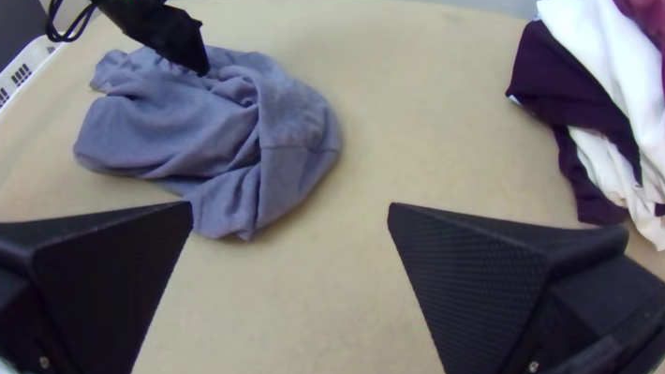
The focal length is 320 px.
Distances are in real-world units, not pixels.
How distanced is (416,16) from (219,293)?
43.8 centimetres

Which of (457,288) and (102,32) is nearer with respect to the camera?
(457,288)

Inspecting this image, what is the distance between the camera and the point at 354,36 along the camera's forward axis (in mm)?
405

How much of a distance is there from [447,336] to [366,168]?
0.223 meters

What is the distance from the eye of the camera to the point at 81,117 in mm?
386

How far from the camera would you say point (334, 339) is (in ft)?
0.718

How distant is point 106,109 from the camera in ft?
0.959

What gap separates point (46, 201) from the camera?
30.5cm

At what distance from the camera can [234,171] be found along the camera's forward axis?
0.256m

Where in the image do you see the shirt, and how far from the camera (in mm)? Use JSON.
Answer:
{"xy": [218, 121], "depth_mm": 245}

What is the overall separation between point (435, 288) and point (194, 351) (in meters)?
0.216

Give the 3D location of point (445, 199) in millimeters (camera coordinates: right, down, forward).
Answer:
(98, 13, 269)

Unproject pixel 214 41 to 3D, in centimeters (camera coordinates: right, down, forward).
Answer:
(-18.4, -22.4, 44.1)

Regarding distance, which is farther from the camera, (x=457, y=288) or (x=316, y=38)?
(x=316, y=38)

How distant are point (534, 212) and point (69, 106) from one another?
672 mm

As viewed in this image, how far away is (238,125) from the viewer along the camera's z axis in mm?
244

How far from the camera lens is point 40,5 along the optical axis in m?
0.916
